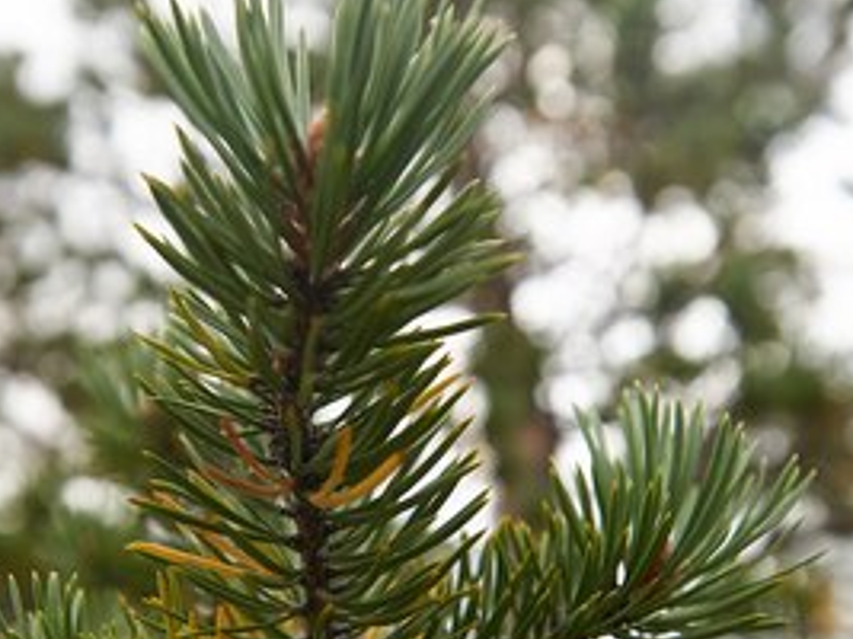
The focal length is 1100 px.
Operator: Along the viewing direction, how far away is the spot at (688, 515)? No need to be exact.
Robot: 30 centimeters.
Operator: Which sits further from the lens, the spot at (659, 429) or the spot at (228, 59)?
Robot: Farther: the spot at (659, 429)
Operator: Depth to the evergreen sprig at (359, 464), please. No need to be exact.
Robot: Somewhere near 28 centimeters.
